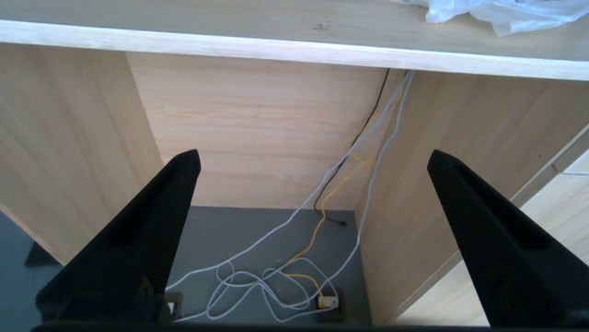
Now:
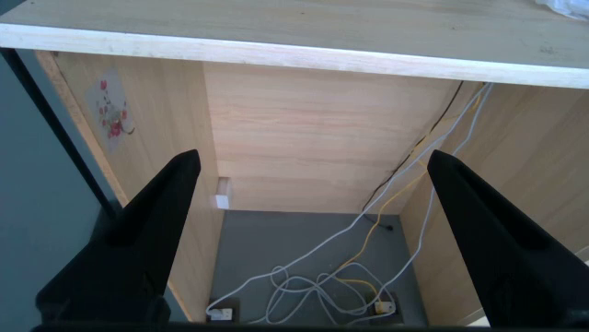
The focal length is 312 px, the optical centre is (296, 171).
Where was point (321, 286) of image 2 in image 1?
[265, 281]
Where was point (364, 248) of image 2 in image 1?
[315, 244]
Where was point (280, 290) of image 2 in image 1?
[224, 284]
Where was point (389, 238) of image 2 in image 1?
[340, 233]
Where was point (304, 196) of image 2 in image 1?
[255, 192]
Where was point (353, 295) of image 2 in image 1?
[297, 289]
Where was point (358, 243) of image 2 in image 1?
[309, 238]
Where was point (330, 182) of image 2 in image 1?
[278, 177]
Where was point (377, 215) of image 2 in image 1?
[332, 211]
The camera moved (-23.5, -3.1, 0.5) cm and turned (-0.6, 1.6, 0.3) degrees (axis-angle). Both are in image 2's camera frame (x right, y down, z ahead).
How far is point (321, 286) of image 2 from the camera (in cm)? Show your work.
Same point in image 1: (265, 281)
Lens distortion: small
With the camera's turn undone = (265, 281) rotated by (0.6, -1.6, -0.3) degrees = (257, 278)
Parallax in x = 257 - 321 = -64 px
Pixels from centre = 257 - 296 = -39 px
Depth = (focal length × move right - pixels from centre × move ahead) / parallax = (312 × (-23.5) - (-39) × 0.5) / (-64) = (-7332 - (-19.5)) / (-64) = -7312.5 / (-64) = 114.3 cm
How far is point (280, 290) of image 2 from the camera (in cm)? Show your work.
Same point in image 1: (224, 284)
Lens distortion: small
With the camera's turn undone = (224, 284) rotated by (0.6, -1.6, -0.3) degrees = (216, 281)
Parallax in x = 216 - 280 = -64 px
Pixels from centre = 216 - 296 = -80 px
Depth = (focal length × move right - pixels from centre × move ahead) / parallax = (312 × (-23.5) - (-80) × 0.5) / (-64) = (-7332 - (-40)) / (-64) = -7292 / (-64) = 113.9 cm
